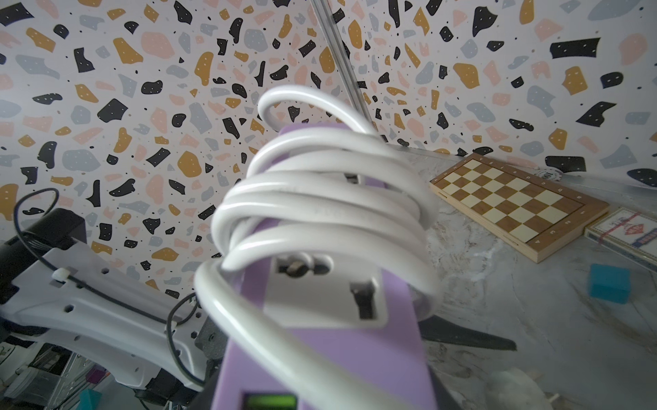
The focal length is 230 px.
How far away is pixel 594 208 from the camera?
33.2 centimetres

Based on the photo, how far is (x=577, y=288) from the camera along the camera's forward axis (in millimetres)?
305

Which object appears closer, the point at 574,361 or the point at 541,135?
the point at 574,361

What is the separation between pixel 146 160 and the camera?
0.586m

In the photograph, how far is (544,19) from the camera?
341mm

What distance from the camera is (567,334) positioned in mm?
280

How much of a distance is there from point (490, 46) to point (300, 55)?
477 mm

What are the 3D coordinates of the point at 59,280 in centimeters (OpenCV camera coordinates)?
(-22.0, 6.0, 19.0)

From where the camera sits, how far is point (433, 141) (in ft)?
2.148

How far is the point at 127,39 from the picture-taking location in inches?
20.06

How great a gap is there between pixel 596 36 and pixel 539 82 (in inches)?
3.14

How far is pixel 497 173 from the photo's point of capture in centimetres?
45.6

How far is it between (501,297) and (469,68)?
0.405 m

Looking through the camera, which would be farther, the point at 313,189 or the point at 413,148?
the point at 413,148

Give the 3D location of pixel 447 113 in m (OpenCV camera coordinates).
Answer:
(0.305, -0.207, 0.567)

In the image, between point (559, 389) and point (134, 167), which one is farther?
point (134, 167)

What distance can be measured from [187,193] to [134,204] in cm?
12.2
